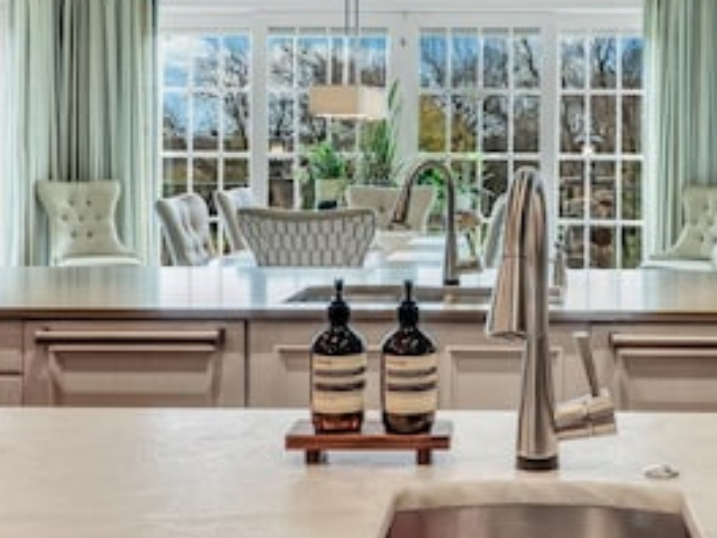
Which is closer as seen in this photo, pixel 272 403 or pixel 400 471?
pixel 400 471

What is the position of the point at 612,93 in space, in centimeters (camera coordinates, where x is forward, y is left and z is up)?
(691, -163, 112)

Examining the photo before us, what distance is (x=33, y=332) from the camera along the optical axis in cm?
283

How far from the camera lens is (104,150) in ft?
23.8

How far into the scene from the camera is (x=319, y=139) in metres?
7.17

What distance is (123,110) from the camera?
7206mm

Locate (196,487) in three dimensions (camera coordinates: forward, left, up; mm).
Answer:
(1361, 181, -250)

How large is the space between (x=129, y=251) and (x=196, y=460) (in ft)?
19.5

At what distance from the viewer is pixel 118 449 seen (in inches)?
60.7

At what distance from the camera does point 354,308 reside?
2.74 meters

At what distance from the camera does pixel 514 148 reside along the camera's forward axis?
23.1 ft

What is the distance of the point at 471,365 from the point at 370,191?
351 cm

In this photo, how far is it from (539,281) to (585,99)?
5.88 meters

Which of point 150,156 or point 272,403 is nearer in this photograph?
point 272,403

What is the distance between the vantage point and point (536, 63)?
693 centimetres

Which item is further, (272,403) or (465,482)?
(272,403)

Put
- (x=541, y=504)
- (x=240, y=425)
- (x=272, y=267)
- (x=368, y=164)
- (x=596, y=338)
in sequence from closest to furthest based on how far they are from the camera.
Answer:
(x=541, y=504), (x=240, y=425), (x=596, y=338), (x=272, y=267), (x=368, y=164)

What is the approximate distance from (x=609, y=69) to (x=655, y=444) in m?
5.75

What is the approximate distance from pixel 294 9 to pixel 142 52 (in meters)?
0.99

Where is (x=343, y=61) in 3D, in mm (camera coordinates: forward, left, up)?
(7096, 94, 1335)

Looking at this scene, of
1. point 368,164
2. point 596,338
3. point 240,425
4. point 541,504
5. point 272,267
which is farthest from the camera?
point 368,164

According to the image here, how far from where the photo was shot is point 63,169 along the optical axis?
727cm

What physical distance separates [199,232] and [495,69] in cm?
233
